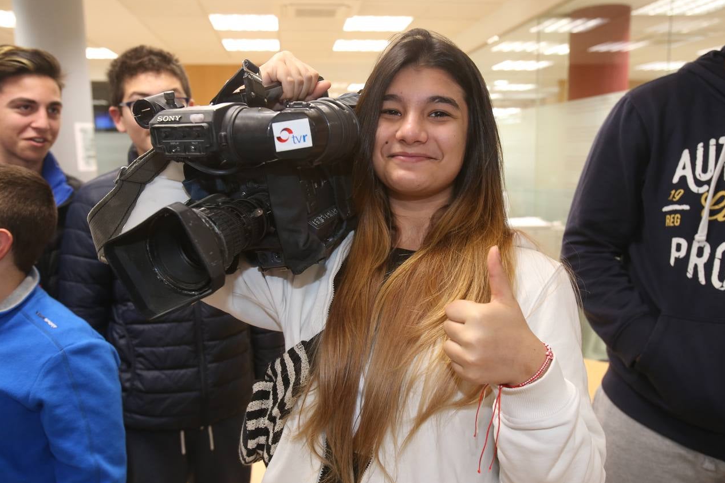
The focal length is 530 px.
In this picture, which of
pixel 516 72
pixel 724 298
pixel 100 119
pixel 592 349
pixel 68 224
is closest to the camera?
pixel 724 298

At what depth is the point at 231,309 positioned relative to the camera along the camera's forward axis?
1038mm

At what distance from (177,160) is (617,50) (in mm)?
3080

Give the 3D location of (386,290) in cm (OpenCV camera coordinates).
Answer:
(4, 9, 95)

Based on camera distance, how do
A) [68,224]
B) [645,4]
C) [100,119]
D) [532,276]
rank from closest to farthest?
[532,276] → [68,224] → [645,4] → [100,119]

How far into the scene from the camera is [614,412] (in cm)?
129

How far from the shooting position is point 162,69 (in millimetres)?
1669

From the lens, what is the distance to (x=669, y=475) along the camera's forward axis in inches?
46.6

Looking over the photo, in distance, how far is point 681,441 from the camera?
45.9 inches

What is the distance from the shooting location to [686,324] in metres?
1.13

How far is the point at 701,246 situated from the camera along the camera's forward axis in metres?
1.14

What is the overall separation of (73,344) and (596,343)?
3325 mm

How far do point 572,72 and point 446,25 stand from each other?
214cm

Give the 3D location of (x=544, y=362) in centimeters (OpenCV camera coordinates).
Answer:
(25, 17, 73)

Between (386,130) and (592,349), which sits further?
(592,349)

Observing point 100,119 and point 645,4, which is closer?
point 645,4

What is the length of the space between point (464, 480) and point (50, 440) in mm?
833

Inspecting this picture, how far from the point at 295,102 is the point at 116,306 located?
3.09ft

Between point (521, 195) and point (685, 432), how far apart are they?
3.39m

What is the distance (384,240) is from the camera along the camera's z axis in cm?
102

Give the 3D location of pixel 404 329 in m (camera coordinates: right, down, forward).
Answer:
(0.07, 0.15, 0.90)

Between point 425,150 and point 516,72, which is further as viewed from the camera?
point 516,72

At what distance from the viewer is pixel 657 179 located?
1.21m
